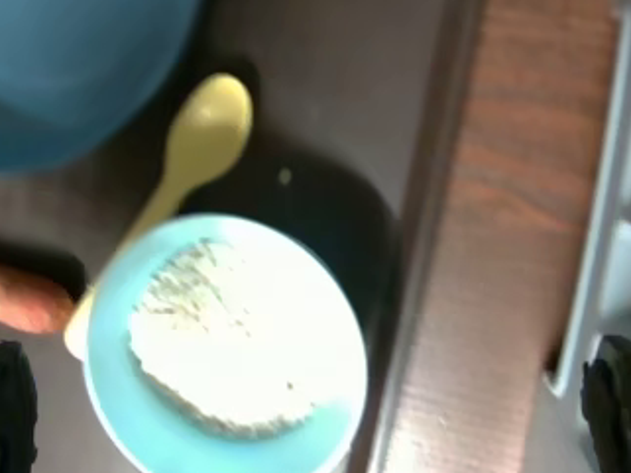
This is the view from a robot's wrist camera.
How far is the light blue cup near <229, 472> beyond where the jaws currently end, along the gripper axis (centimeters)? 12.2 centimeters.
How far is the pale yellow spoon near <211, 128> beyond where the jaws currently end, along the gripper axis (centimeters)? 19.8 centimeters.
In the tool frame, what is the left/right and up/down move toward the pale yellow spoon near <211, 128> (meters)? Left: 0.041 meters / down: 0.035 meters.
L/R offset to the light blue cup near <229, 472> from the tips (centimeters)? Left: 3.1 centimeters.
